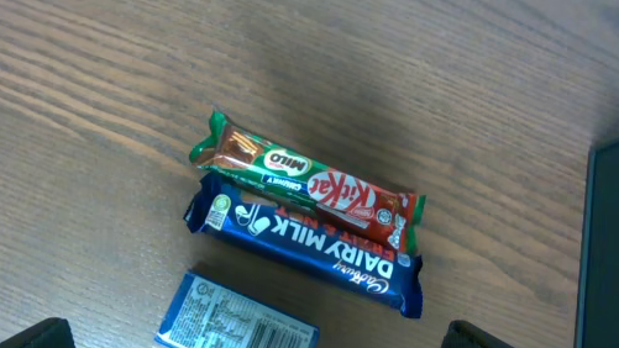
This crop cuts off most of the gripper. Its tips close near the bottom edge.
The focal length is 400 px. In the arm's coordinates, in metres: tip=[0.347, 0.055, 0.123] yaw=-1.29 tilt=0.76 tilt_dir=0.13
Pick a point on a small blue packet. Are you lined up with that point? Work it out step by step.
Small blue packet: at (227, 330)
Where the gripper would land if lowered straight down: (221, 330)
Gap right in the image ≈ 0.003 m
Gap up in the image ≈ 0.001 m
Image right, in the arm's axes = (cos(yaw), sin(yaw)) = (cos(-1.29), sin(-1.29)) = (0.277, -0.961)
Image up, in the arm's axes = (-sin(yaw), cos(yaw)) = (0.961, 0.277)
Move = gap right × image right + gap up × image up = 0.003 × (0.277, -0.961) + 0.001 × (0.961, 0.277) = (0.002, -0.003) m
Goal = tip + move = (0.347, 0.055) + (0.002, -0.003) = (0.349, 0.052) m
Length of the move = √(0.002² + (-0.003)²) = 0.004 m
Lined up (within 0.02 m)? 0.004 < 0.02, so yes
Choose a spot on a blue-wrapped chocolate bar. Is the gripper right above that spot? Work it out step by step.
Blue-wrapped chocolate bar: at (257, 225)
Where the gripper would land if lowered straight down: (221, 330)
Gap right in the image ≈ 0.018 m
Gap up in the image ≈ 0.056 m
Image right, in the arm's axes = (cos(yaw), sin(yaw)) = (cos(-1.29), sin(-1.29)) = (0.277, -0.961)
Image up, in the arm's axes = (-sin(yaw), cos(yaw)) = (0.961, 0.277)
Move = gap right × image right + gap up × image up = 0.018 × (0.277, -0.961) + 0.056 × (0.961, 0.277) = (0.059, -0.002) m
Goal = tip + move = (0.347, 0.055) + (0.059, -0.002) = (0.406, 0.053) m
Length of the move = √(0.059² + (-0.002)²) = 0.059 m
Lined up (within 0.02 m)? 0.059 ≥ 0.02, so no
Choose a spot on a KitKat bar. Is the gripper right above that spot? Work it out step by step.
KitKat bar: at (268, 168)
Where the gripper would land if lowered straight down: (221, 330)
Gap right in the image ≈ 0.025 m
Gap up in the image ≈ 0.089 m
Image right, in the arm's axes = (cos(yaw), sin(yaw)) = (cos(-1.29), sin(-1.29)) = (0.277, -0.961)
Image up, in the arm's axes = (-sin(yaw), cos(yaw)) = (0.961, 0.277)
Move = gap right × image right + gap up × image up = 0.025 × (0.277, -0.961) + 0.089 × (0.961, 0.277) = (0.092, 0.001) m
Goal = tip + move = (0.347, 0.055) + (0.092, 0.001) = (0.439, 0.056) m
Length of the move = √(0.092² + 0.001²) = 0.092 m
Lined up (within 0.02 m)? 0.092 ≥ 0.02, so no
